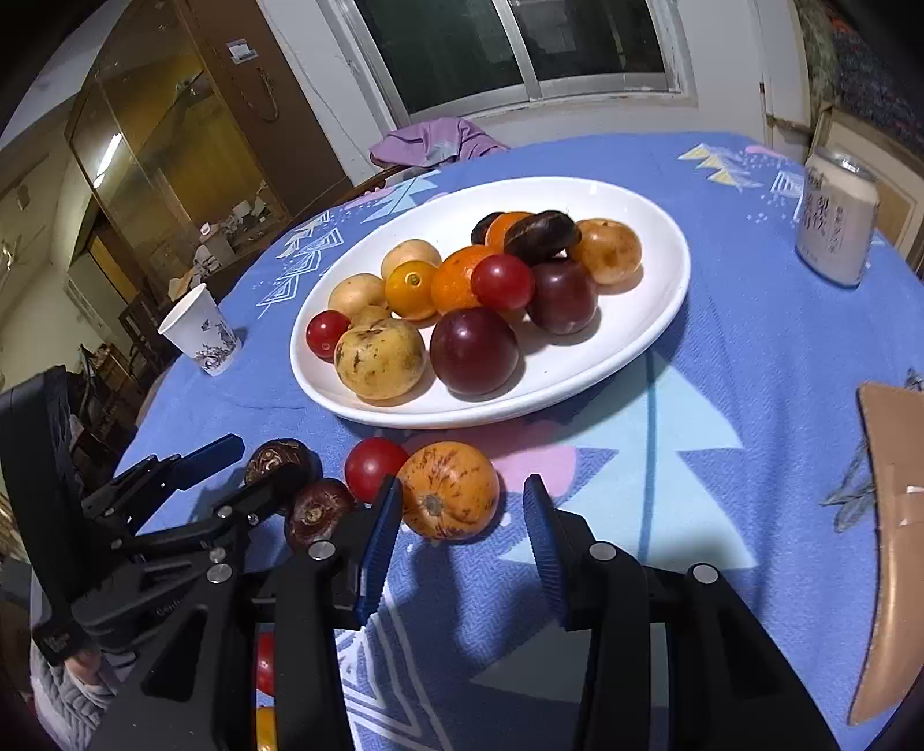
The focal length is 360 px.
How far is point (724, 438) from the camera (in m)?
0.122
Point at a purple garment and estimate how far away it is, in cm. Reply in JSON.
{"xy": [447, 139], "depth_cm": 83.3}
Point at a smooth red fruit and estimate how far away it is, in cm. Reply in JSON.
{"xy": [373, 457], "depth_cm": 14.6}
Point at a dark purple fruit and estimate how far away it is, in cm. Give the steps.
Pixel: (473, 345)
Edges: (431, 361), (516, 340)
Size in the image = √((516 - 431)² + (361 - 340)²) = 88 px
Physical size ≈ 3.9 cm
Distance from the camera = focal length × physical size / size in the image = 360 × 3.9 / 88 = 16.0 cm
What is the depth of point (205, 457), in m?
0.176
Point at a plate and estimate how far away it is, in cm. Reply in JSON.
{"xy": [559, 366], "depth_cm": 16.5}
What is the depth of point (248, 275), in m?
0.496
